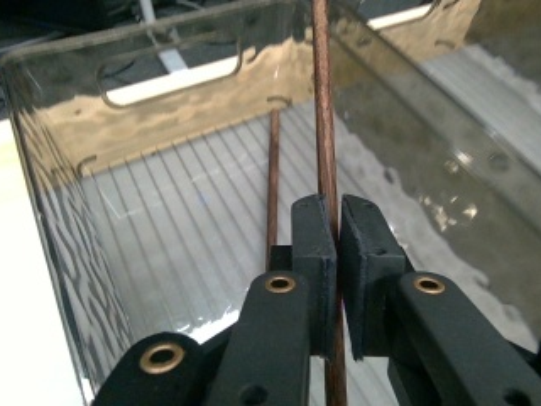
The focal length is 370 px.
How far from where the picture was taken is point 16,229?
0.692 ft

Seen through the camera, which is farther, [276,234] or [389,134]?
[276,234]

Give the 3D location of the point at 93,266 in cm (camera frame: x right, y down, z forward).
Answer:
(-7.7, 2.8, 16.8)

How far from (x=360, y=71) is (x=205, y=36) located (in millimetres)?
90

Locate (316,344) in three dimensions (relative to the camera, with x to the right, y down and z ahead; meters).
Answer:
(0.010, 0.030, 0.078)

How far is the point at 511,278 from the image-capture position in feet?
0.479

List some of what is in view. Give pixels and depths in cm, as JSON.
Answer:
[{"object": "thin brown chopstick", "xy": [325, 127], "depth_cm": 11.3}]

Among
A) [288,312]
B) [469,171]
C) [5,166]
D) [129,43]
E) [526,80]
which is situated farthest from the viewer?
[526,80]

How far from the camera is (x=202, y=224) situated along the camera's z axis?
0.699ft

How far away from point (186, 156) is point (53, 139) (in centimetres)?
7.2

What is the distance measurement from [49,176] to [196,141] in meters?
0.099

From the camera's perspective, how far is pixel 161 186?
0.744ft

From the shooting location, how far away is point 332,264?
0.249ft

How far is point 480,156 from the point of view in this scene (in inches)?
6.41

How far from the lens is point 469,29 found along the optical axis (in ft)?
1.007

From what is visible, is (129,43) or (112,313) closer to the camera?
(112,313)

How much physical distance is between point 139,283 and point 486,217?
168 mm

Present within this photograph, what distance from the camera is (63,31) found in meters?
1.202
